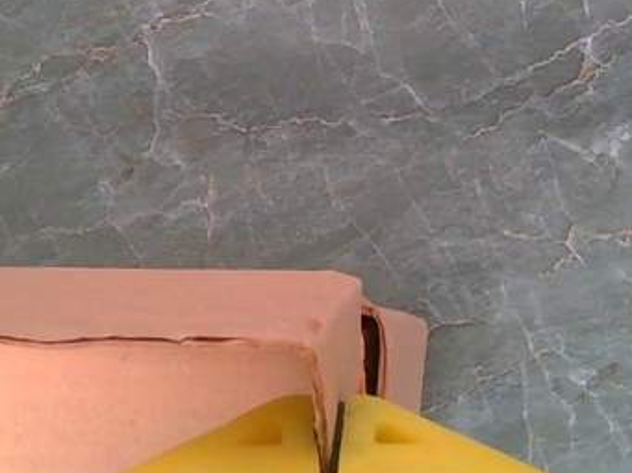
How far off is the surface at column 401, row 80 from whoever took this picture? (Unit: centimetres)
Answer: 21.9 centimetres
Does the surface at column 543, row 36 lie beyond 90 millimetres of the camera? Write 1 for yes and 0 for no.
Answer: 1
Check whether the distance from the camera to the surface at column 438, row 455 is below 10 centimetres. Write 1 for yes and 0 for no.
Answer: 1
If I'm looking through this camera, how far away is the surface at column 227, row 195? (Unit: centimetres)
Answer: 22.5 centimetres
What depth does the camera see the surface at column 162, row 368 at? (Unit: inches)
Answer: 4.2 inches
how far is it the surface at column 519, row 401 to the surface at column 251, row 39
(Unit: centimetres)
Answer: 13.5 centimetres
